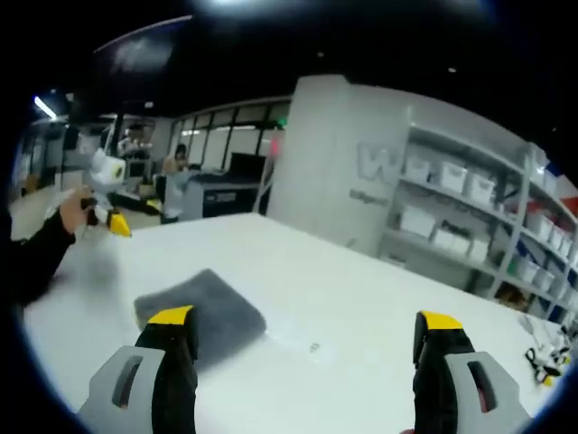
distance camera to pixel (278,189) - 292 centimetres.
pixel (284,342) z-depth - 31 centimetres.
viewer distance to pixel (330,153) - 254 centimetres.
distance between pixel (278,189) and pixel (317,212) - 71 centimetres.
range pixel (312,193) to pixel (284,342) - 255 centimetres.
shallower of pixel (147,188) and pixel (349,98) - Pixel (349,98).
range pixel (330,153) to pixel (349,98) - 93 centimetres.
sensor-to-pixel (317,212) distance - 277 centimetres.
